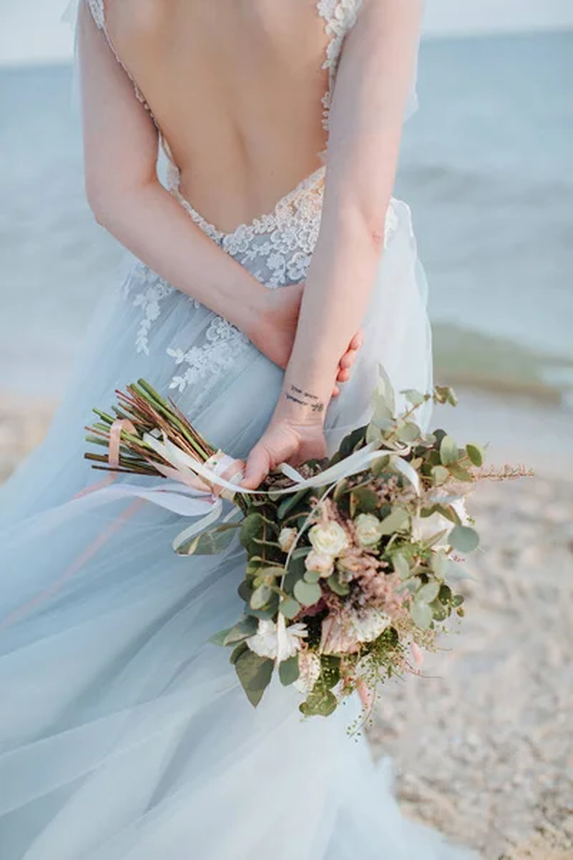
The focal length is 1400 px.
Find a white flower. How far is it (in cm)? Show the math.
Position in the image: (351, 629)
Edges: (321, 641), (388, 617)
Apparent span = sqrt((388 - 321)^2 + (641 - 617)^2) = 71 px
Real span ≈ 7.4 cm
Depth = focal length * real span / apparent span = 1400 * 7.4 / 71 = 145.9 cm
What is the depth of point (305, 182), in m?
1.659
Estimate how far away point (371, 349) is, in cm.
167.9
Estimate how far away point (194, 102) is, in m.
1.608
